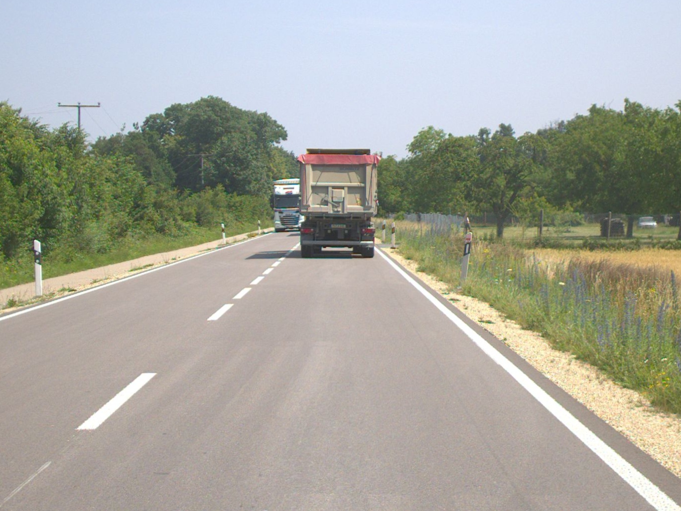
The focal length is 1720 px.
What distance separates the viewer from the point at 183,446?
11.2 metres

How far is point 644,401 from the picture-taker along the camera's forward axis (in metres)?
14.8

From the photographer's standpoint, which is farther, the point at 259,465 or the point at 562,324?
the point at 562,324

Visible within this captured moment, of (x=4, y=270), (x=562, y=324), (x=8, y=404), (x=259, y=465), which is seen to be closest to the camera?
(x=259, y=465)

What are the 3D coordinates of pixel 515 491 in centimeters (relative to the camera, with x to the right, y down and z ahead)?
(97, 130, 953)

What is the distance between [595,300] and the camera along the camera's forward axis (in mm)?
22935

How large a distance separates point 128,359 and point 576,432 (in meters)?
7.05

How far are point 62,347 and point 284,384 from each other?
5.30 meters

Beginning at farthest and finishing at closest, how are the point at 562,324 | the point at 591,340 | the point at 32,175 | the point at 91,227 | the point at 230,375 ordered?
the point at 91,227 → the point at 32,175 → the point at 562,324 → the point at 591,340 → the point at 230,375

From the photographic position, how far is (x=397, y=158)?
5587 centimetres

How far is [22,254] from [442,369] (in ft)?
118

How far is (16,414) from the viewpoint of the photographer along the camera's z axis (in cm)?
1319

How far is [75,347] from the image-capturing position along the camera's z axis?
65.3 feet

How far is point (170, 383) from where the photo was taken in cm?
1520

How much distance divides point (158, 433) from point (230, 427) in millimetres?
533

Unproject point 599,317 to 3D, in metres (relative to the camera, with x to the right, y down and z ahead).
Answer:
(3.10, 0.74, 20.59)

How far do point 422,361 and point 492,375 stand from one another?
4.92 feet

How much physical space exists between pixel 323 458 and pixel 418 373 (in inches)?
227

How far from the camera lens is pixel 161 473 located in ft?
33.4

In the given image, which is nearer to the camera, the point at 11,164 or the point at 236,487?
the point at 236,487

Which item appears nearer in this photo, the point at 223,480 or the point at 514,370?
the point at 223,480

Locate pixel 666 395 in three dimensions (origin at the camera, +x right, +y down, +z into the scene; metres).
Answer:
(2.74, 1.17, 14.47)

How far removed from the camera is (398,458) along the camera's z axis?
10.7 metres
